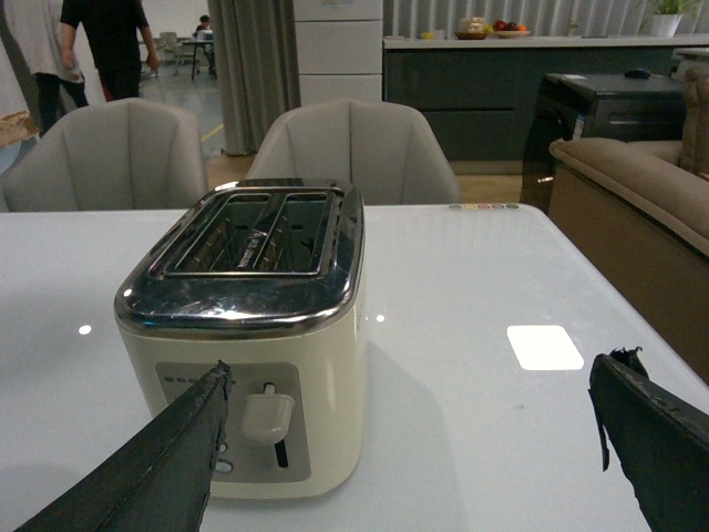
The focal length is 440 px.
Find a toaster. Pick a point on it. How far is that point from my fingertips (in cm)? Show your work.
Where the fingertips would meet: pixel (391, 370), depth ≈ 10.0 cm
Toaster: pixel (252, 282), depth ≈ 26.9 cm
Ahead = object depth - fingertip depth = 26.9 - 10.0 = 16.9 cm
Right of the fingertips ≈ -7.2 cm
Down from the fingertips ≈ -1.6 cm
Straight-line distance = √(ahead² + right² + down²) = √(16.9² + (-7.2)² + (-1.6)²) = 18.4 cm
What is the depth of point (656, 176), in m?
1.221
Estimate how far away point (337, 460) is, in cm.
31.2
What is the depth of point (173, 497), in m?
0.076
